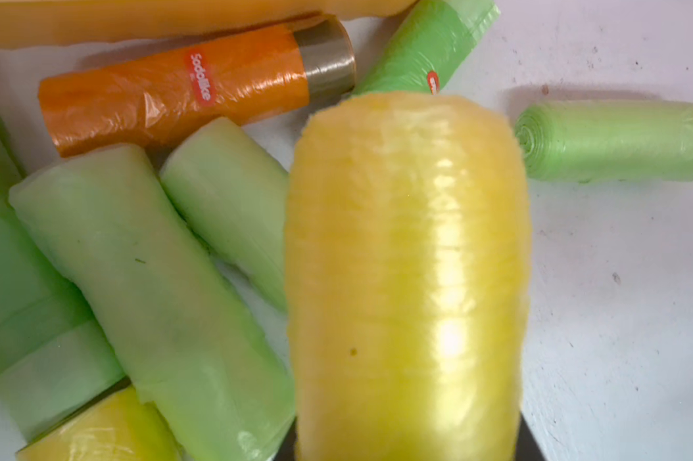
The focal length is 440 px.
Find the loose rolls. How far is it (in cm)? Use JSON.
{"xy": [141, 268], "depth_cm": 17.9}
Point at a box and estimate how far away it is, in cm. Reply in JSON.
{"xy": [100, 8], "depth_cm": 18.9}
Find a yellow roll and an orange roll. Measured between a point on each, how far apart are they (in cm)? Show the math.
Yellow roll: at (407, 268), depth: about 5.9 cm
Orange roll: at (193, 85), depth: about 21.3 cm
Difference in the image plane: about 11.1 cm
Depth difference = 21.3 - 5.9 = 15.4 cm
Distance = sqrt(difference in the image plane^2 + depth difference^2) = sqrt(11.1^2 + 15.4^2) = 19.0 cm
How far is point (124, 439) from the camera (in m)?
0.176
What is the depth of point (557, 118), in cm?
27.0
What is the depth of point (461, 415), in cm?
6.0
